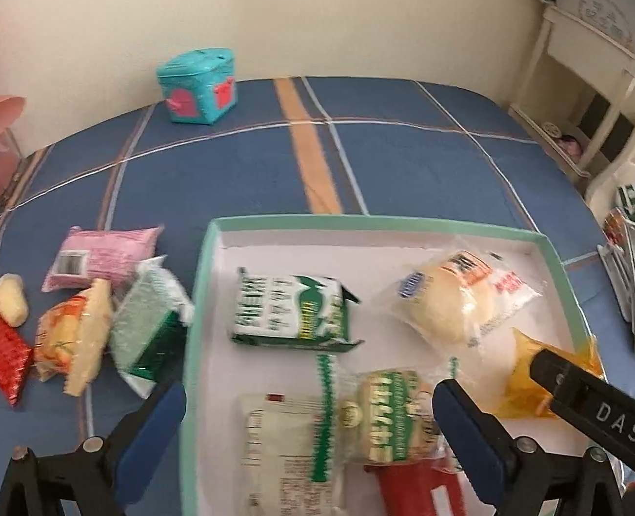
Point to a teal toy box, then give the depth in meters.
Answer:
(197, 87), 0.282 meters

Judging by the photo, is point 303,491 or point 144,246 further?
point 144,246

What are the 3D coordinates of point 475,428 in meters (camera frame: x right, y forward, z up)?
(0.048, 0.069, -0.049)

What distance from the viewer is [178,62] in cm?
27.3

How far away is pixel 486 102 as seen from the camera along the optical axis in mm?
462

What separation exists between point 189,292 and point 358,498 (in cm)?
17.6

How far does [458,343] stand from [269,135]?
0.891ft

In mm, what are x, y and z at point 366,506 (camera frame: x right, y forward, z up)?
(30, 126, -141)

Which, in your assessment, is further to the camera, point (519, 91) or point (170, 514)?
point (519, 91)

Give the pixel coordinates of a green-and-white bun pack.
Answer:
[386, 415]

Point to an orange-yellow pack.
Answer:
[73, 336]

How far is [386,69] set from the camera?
1.428 ft

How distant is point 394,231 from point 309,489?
0.593 ft

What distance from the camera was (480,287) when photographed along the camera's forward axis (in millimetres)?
160

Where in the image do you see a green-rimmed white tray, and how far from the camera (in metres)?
(558, 273), 0.205 metres

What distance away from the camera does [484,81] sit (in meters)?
0.465

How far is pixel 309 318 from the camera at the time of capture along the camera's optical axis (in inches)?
6.52

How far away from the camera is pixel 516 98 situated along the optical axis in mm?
470

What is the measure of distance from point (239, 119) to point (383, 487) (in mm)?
381

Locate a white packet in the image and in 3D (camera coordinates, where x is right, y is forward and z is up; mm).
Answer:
[283, 458], at (-17, 127, -101)

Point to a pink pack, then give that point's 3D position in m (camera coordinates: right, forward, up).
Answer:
[104,256], at (-0.155, 0.179, 0.006)

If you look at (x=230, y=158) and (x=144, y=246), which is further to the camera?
(x=230, y=158)

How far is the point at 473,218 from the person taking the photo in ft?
0.857
